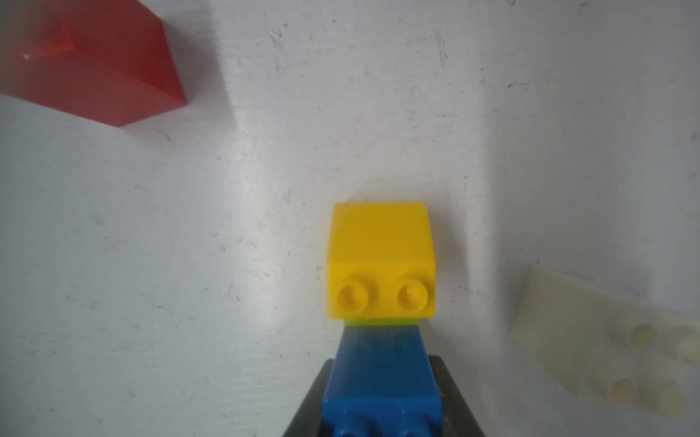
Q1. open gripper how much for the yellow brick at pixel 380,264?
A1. approx. 35 mm

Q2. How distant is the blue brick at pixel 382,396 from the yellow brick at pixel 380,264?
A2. approx. 33 mm

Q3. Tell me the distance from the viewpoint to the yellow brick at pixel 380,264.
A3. approx. 78 mm

